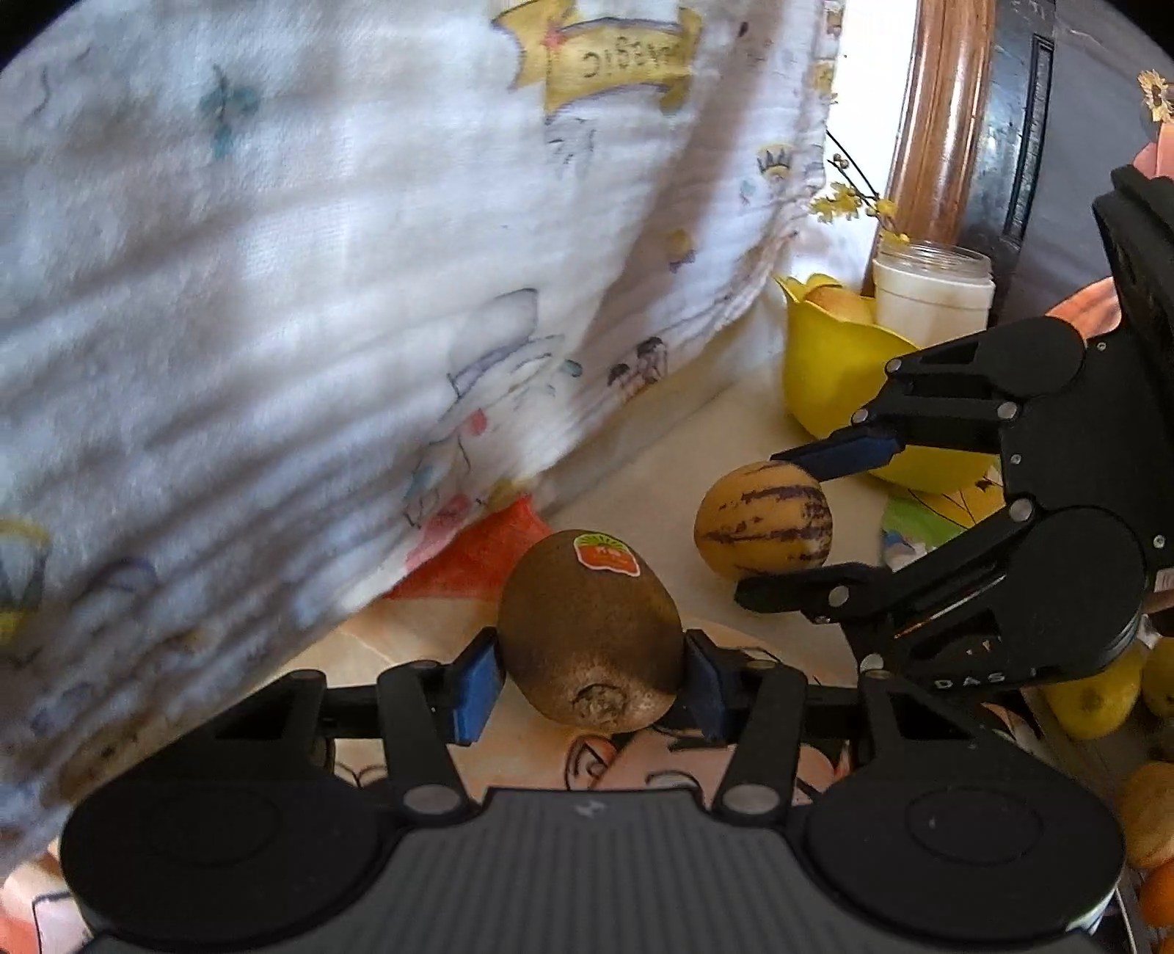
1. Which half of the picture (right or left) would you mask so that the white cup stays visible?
left
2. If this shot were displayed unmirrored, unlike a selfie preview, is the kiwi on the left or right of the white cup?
left
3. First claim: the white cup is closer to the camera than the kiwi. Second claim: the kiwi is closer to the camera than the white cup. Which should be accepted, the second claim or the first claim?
the second claim
